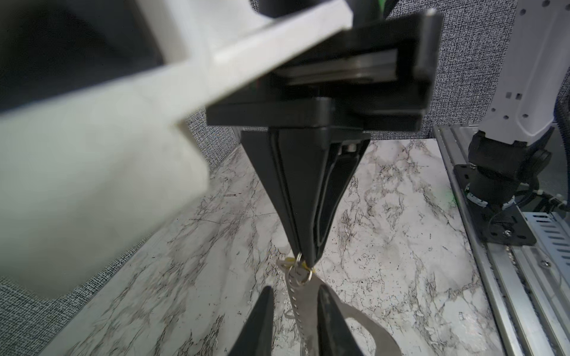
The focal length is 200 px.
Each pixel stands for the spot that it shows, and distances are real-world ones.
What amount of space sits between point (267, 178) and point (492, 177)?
1.430 feet

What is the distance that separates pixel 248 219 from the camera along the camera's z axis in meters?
0.501

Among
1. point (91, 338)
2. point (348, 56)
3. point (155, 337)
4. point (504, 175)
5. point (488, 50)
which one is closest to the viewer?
point (348, 56)

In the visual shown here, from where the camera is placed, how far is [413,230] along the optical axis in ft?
1.254

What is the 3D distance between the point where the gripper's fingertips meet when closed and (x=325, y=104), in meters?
0.081

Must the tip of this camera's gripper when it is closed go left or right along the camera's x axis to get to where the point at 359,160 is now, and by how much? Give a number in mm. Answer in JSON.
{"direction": "right", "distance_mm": 42}

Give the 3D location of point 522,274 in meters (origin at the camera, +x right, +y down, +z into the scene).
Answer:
(0.342, 0.127, 0.296)

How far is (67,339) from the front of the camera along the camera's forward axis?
1.217 ft

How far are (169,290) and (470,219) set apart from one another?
59.9cm

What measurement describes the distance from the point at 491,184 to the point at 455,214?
0.074 metres

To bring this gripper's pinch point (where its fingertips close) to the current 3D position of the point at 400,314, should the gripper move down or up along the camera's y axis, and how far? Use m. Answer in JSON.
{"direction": "down", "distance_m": 0.128}

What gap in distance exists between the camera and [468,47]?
512 millimetres

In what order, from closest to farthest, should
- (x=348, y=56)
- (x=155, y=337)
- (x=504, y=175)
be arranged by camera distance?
(x=348, y=56) → (x=504, y=175) → (x=155, y=337)

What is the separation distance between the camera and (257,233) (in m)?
0.460

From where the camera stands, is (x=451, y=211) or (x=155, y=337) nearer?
(x=155, y=337)

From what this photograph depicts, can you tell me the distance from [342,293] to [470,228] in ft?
0.847

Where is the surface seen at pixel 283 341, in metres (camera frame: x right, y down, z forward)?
(-0.015, 0.220, 0.294)

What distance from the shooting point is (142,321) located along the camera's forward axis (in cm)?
36.4

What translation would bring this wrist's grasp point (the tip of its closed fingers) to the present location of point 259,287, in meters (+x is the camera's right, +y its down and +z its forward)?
(-0.062, 0.128, 0.269)

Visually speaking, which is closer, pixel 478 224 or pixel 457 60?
pixel 478 224

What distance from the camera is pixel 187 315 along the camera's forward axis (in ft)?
1.162

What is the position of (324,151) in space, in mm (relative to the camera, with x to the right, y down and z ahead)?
(11, -11, 73)

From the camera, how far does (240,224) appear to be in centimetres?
49.4

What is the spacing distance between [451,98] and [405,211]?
40.6 cm

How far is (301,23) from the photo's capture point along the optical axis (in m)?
0.051

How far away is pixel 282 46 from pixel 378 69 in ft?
0.110

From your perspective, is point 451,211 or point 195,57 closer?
point 195,57
